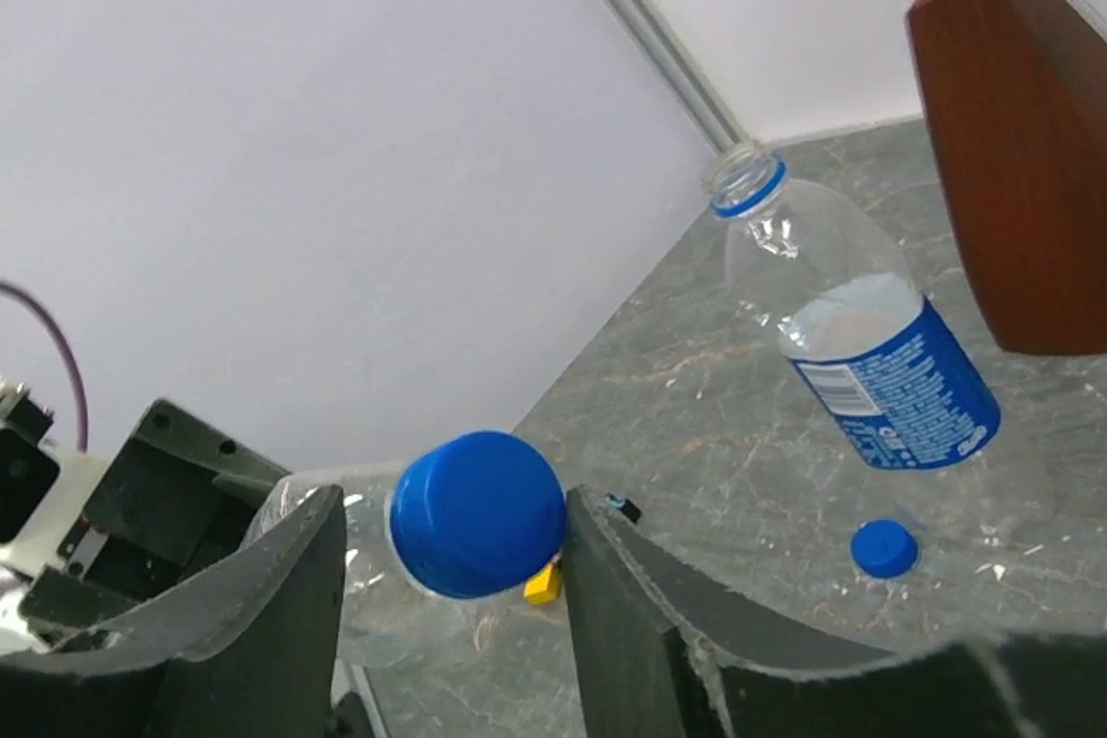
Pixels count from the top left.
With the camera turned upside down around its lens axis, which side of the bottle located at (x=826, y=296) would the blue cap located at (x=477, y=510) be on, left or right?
Right

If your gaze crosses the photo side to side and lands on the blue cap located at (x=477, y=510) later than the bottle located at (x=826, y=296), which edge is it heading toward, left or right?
Left

